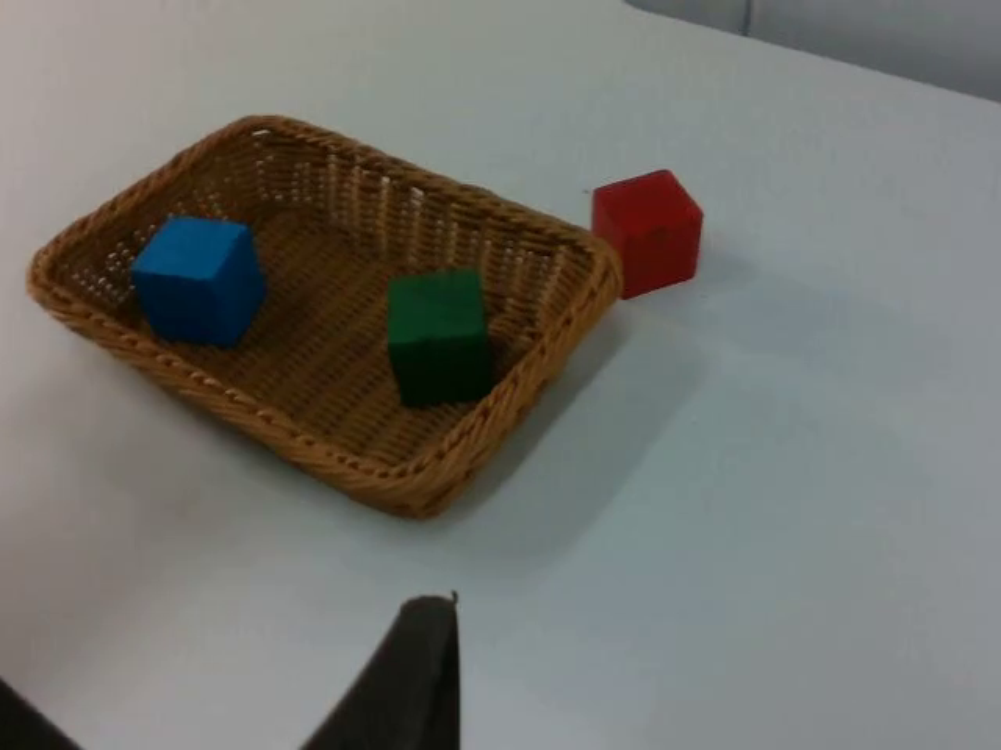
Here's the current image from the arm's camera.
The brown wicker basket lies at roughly 599 millimetres from the camera.
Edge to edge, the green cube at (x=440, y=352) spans 48 millimetres.
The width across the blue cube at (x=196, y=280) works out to 74 millimetres.
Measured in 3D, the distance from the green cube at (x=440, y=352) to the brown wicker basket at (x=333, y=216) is 174 millimetres.
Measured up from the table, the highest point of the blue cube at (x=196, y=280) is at 62 millimetres.
